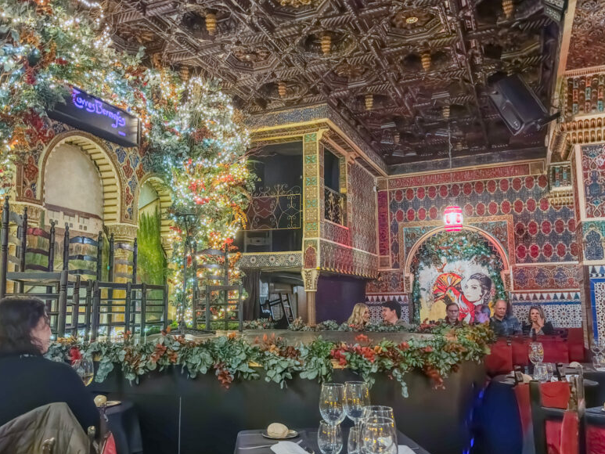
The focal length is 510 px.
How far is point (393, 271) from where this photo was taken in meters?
12.7

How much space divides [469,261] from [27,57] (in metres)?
10.3

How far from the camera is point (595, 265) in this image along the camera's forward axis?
22.0 feet

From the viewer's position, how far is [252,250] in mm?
10598

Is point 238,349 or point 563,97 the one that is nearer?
point 238,349

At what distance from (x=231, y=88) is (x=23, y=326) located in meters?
7.16

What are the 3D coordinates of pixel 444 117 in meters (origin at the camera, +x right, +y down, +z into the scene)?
(2.77, -2.13, 10.21)

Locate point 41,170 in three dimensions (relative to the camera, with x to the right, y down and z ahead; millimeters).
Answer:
(-3443, -745, 6618)

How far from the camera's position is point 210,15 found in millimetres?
6629

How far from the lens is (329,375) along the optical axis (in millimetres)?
3283

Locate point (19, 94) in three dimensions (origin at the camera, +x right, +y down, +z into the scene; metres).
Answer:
(-2.80, -1.31, 4.98)

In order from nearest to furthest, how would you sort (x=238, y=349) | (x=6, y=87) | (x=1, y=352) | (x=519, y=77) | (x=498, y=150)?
(x=1, y=352)
(x=238, y=349)
(x=6, y=87)
(x=519, y=77)
(x=498, y=150)

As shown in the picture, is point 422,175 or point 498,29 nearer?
point 498,29

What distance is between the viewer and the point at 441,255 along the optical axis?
1259cm

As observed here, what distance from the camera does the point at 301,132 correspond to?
31.8 feet

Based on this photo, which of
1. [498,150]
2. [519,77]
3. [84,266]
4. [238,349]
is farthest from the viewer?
[498,150]

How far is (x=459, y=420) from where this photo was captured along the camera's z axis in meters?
3.76

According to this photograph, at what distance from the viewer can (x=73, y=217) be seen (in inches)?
312

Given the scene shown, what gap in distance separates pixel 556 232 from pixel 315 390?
33.1 ft

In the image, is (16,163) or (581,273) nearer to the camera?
(16,163)

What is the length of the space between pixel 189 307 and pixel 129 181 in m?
2.31

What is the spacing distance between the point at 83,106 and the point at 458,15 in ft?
15.8

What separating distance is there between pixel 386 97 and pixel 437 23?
259 centimetres
